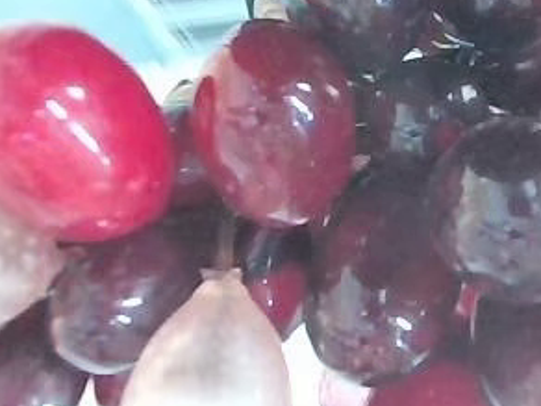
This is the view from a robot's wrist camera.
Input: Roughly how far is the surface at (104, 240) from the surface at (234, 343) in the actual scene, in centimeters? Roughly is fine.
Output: 2 centimeters
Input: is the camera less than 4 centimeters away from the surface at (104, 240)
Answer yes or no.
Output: no
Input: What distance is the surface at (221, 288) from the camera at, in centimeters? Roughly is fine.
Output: 8 centimeters
